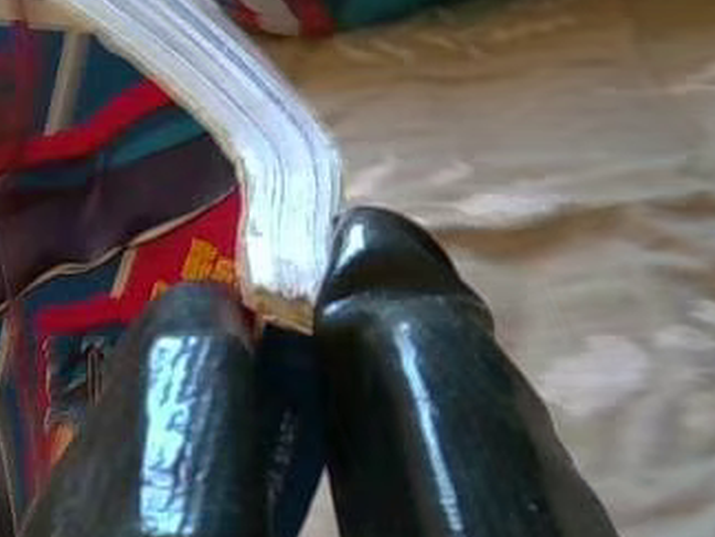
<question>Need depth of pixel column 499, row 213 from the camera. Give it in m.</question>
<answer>0.605 m</answer>
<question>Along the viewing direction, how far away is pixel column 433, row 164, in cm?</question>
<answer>65.3 cm</answer>
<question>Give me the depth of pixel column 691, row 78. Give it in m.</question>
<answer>0.676 m</answer>
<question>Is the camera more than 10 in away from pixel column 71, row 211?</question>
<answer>Nope</answer>
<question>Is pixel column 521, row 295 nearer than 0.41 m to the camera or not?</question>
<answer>Nope</answer>
